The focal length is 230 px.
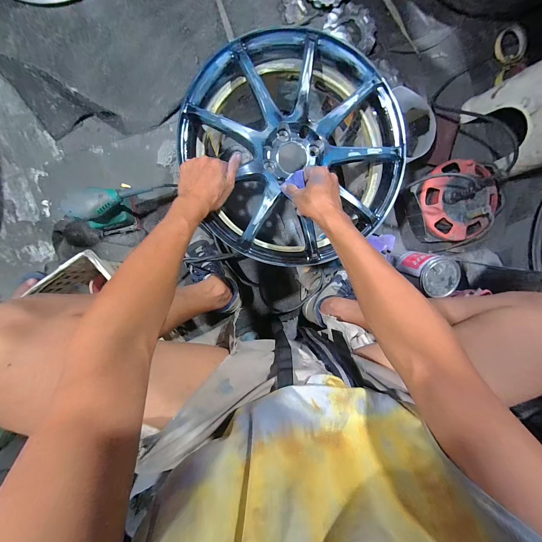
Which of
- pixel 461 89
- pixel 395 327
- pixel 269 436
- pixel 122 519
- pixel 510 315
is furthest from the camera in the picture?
pixel 461 89

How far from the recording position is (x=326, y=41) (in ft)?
1.445

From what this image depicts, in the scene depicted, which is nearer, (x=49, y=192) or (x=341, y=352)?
(x=341, y=352)

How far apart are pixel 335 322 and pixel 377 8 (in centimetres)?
82.5

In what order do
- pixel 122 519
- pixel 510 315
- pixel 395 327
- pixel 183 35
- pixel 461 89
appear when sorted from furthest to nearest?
pixel 461 89, pixel 183 35, pixel 510 315, pixel 395 327, pixel 122 519

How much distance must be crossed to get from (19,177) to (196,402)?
0.754 meters

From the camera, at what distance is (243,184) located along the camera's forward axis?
624mm

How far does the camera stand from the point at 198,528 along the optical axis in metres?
0.162

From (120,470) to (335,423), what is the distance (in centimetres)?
24.6

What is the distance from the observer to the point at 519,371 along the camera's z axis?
340mm

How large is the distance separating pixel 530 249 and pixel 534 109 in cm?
38.9

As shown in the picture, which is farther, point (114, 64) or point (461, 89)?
point (461, 89)

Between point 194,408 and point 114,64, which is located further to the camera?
point 114,64

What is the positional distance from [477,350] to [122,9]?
106.4cm

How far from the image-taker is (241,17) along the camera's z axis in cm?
59.0

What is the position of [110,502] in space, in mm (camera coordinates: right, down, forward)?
(-99, 144, 146)

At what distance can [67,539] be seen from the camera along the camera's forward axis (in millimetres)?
128

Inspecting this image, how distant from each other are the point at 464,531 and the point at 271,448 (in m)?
0.167

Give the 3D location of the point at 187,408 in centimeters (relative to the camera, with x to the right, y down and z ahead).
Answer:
(-11.1, 18.3, 31.2)

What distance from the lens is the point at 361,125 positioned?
0.510m

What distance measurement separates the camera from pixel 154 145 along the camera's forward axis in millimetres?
624

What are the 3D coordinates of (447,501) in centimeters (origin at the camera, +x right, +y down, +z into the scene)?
(16.4, 21.4, 21.7)

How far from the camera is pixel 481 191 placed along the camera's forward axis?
1.902 ft
